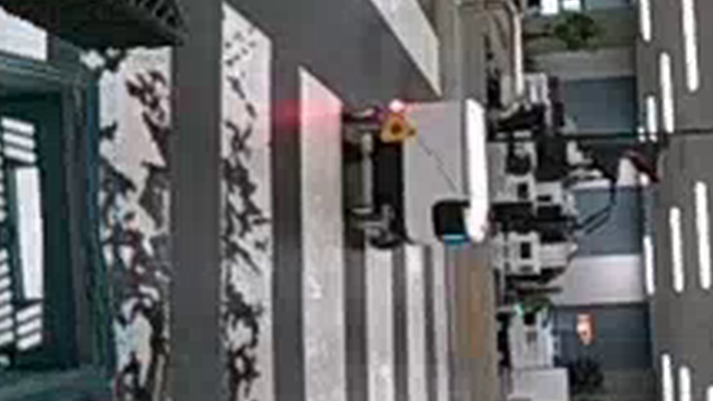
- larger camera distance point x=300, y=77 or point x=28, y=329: Point x=300, y=77.
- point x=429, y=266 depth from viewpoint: 5.82 m.
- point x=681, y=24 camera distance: 8.58 m.
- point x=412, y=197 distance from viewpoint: 3.77 m.
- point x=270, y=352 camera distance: 2.87 m.
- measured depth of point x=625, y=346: 12.53 m.
